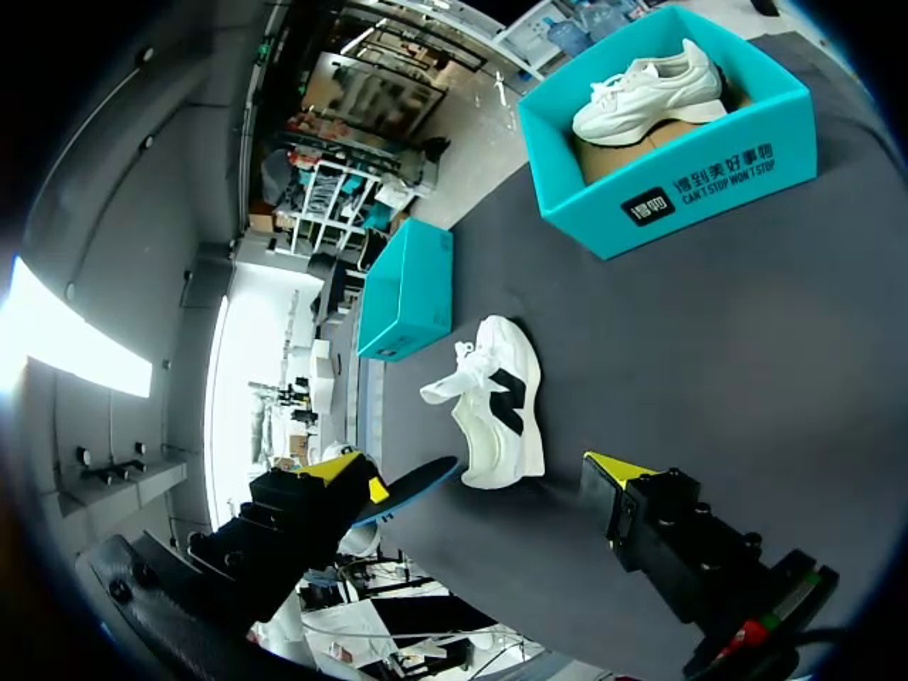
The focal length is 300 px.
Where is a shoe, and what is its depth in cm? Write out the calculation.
Position in the image: (497, 379)
Edge pixels: (463, 343), (525, 474)
Apparent size = √((525 − 463)² + (474 − 343)²) = 145 px
True size ≈ 23.7 cm
Depth = focal length × true size / apparent size = 300 × 23.7 / 145 = 49.0 cm
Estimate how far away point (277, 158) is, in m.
2.141
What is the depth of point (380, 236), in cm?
179.9
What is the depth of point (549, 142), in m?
0.392
